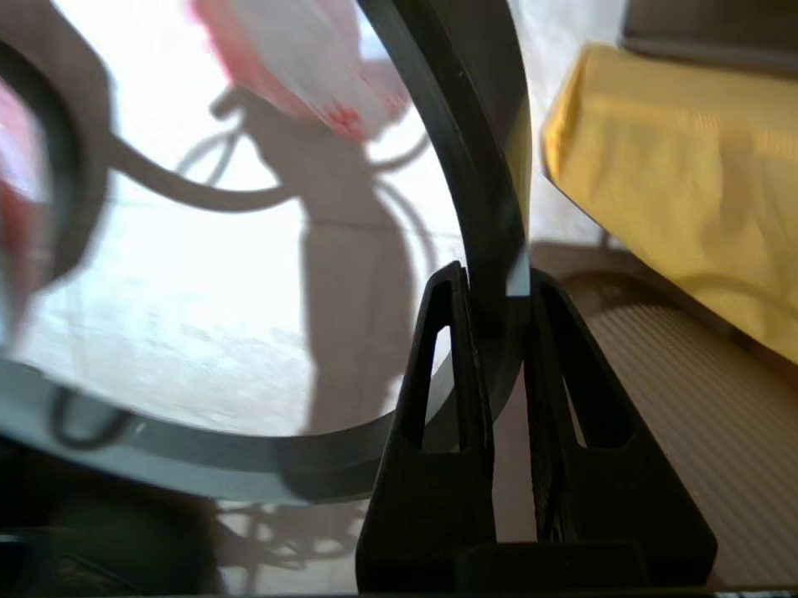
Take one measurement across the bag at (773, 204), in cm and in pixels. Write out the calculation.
Real size ~ 20.4 cm
Edges: (752, 336), (794, 81)
Apparent size = sqrt((794 - 752)**2 + (336 - 81)**2) = 258 px
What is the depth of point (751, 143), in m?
0.360
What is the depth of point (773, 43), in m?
0.479
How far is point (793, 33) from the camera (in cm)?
47.0
